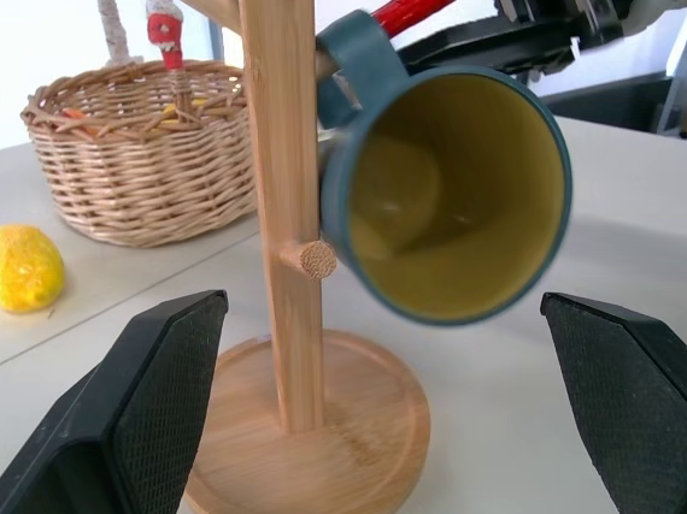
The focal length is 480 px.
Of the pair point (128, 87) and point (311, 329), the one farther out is point (128, 87).
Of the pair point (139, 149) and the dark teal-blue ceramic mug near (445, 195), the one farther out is point (139, 149).
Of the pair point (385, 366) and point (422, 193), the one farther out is point (385, 366).
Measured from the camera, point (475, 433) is 23.7 centimeters away.
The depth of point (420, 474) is 21.7 centimeters.
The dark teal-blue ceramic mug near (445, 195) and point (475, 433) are 12.6 centimeters apart.
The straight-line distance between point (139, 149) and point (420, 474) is 28.5 centimeters.
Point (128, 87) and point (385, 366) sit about 39.9 centimeters from each other.
